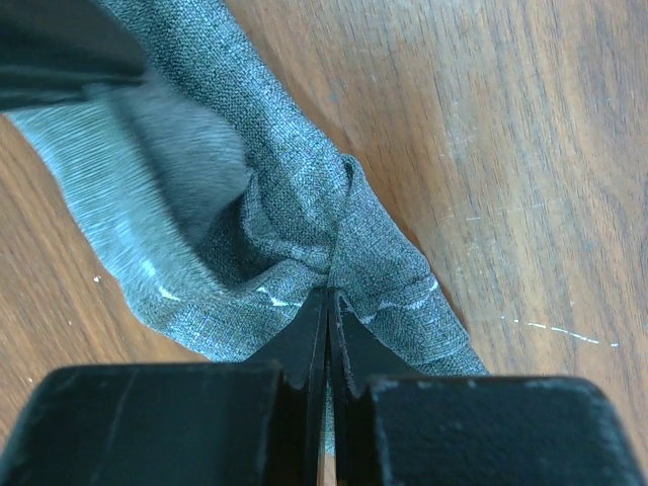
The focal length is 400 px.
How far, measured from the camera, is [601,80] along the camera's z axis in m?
0.121

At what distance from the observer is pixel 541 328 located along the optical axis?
15.1cm

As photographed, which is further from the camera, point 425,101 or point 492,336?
point 492,336

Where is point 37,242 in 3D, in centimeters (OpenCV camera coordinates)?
(-12.9, -0.3, 17.2)

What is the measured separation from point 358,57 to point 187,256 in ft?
0.283

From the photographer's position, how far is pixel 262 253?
14.2 centimetres

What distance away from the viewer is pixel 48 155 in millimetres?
127

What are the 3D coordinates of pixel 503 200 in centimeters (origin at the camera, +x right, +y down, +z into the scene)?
(5.9, -1.7, 13.8)

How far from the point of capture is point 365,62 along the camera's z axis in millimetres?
129

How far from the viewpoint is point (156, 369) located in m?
0.034

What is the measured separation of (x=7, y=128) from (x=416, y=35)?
159 mm

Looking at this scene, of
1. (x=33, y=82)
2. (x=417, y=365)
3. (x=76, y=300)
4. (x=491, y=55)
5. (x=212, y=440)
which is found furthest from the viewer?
(x=76, y=300)

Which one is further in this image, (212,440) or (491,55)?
(491,55)

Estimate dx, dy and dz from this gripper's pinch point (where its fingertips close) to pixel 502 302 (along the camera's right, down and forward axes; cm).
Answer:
(6.6, 0.2, 0.1)

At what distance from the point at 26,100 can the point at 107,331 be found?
13.7cm

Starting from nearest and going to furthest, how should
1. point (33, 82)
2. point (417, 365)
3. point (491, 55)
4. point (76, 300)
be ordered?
point (33, 82)
point (491, 55)
point (417, 365)
point (76, 300)

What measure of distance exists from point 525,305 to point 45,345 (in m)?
0.219

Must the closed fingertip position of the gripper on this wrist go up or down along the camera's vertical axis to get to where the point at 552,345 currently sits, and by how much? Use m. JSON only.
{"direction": "down", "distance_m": 0.019}

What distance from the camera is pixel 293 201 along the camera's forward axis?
0.457 ft

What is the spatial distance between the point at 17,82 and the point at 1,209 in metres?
0.136

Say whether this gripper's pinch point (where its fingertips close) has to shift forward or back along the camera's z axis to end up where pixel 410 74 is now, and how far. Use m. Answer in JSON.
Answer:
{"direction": "back", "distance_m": 0.021}

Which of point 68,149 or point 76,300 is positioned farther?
point 76,300

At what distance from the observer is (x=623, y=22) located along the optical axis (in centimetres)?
11.5

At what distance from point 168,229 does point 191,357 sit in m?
0.076

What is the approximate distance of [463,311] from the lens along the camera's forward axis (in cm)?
15.4

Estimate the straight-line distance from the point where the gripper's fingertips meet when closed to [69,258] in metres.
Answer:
0.117

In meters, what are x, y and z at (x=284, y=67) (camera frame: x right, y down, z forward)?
(-0.016, -0.061, 0.133)
